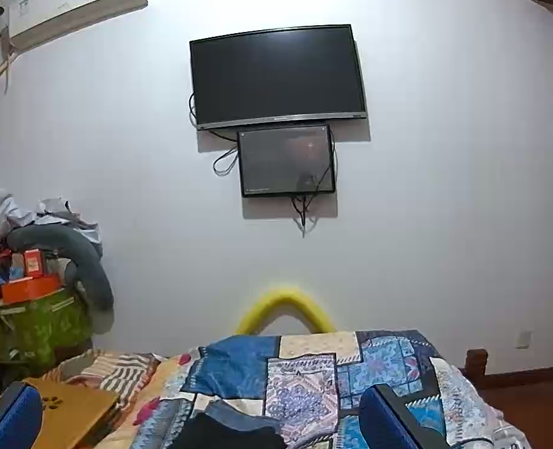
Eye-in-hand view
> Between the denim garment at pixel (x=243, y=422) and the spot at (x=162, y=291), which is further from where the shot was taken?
spot at (x=162, y=291)
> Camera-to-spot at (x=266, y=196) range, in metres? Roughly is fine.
1.6
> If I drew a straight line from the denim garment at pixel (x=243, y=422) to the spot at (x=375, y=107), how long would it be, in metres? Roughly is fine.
1.4
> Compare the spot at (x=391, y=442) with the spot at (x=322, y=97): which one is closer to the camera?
spot at (x=391, y=442)
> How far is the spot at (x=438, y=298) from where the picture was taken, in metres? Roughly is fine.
1.6
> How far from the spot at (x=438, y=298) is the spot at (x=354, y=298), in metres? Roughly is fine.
0.4
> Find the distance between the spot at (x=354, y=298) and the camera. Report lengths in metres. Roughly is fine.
1.7
